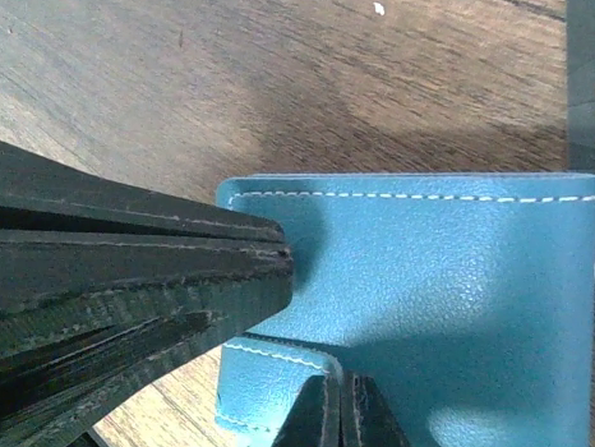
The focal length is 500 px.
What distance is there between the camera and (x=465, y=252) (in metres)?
0.079

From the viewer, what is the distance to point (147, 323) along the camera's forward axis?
95 mm

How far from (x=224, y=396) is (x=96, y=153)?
0.304 ft

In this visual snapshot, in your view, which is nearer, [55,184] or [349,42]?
[55,184]

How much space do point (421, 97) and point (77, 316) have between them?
0.072 metres

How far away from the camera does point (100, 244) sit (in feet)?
0.244

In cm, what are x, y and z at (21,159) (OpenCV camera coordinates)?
(-4.2, -1.0, 7.9)

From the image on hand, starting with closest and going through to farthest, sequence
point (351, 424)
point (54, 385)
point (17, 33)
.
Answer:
1. point (351, 424)
2. point (54, 385)
3. point (17, 33)

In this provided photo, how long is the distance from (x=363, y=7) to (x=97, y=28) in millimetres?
91

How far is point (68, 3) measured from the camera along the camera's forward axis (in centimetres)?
16.0

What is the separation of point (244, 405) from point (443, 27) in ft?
0.287

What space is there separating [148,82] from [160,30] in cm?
1.5

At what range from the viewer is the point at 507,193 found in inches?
2.93

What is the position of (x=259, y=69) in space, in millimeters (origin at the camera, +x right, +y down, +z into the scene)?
(-9, -37, 120)

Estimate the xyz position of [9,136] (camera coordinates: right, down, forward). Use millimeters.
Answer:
(-108, -33, 194)

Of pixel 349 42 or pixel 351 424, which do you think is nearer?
pixel 351 424

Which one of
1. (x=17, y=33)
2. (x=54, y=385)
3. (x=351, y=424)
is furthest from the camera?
(x=17, y=33)

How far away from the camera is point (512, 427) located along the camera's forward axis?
7.8 centimetres

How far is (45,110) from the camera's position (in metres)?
0.177

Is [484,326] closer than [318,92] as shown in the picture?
Yes

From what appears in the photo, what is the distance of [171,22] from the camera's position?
134 millimetres

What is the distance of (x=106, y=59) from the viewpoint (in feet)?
0.502

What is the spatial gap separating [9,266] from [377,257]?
0.183 feet
